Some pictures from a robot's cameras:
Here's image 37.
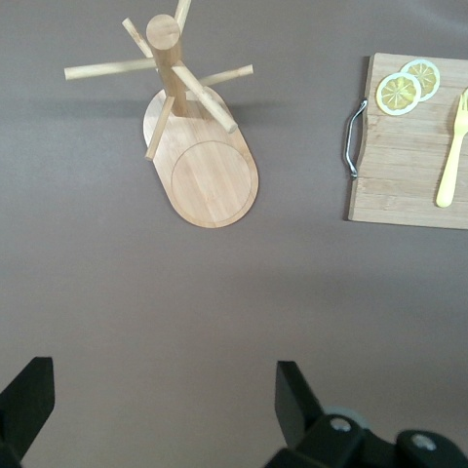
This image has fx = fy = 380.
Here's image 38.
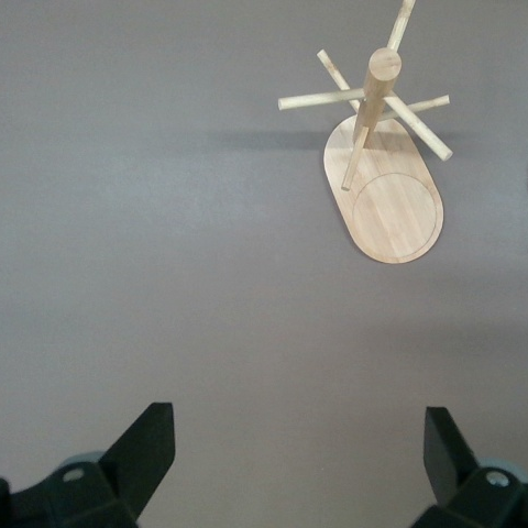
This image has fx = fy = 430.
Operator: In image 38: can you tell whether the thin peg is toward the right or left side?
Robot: right
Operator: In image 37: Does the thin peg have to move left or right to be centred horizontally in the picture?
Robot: right
